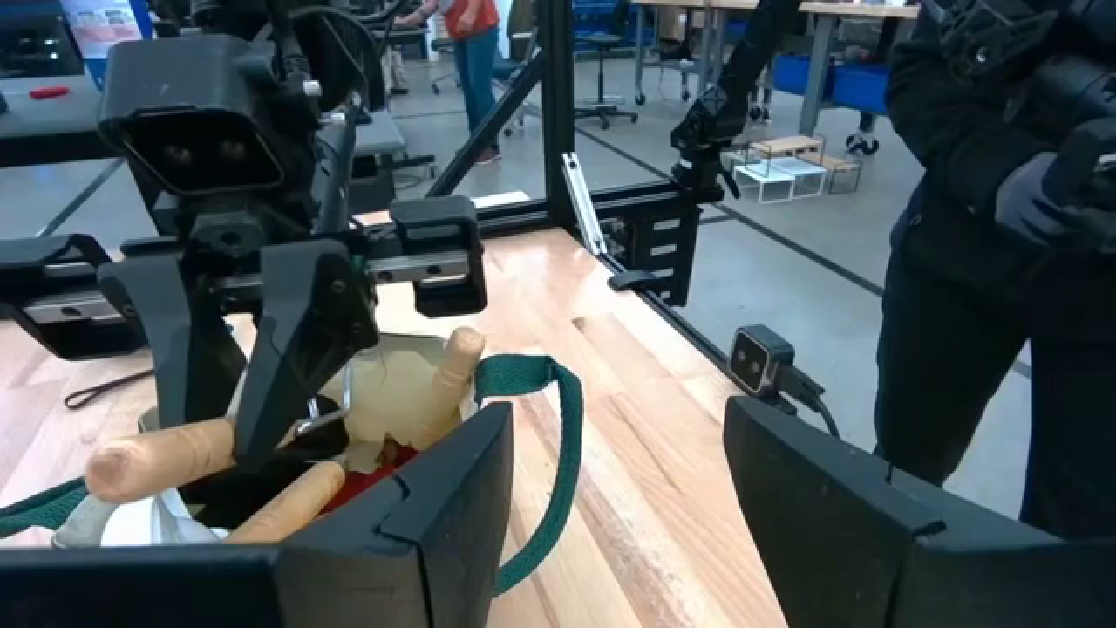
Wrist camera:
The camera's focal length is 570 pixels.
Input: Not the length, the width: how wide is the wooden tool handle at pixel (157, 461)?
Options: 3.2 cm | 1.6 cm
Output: 1.6 cm
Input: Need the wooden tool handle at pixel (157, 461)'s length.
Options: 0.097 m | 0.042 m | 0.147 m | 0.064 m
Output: 0.042 m
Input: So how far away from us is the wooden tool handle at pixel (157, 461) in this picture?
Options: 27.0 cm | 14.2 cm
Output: 14.2 cm
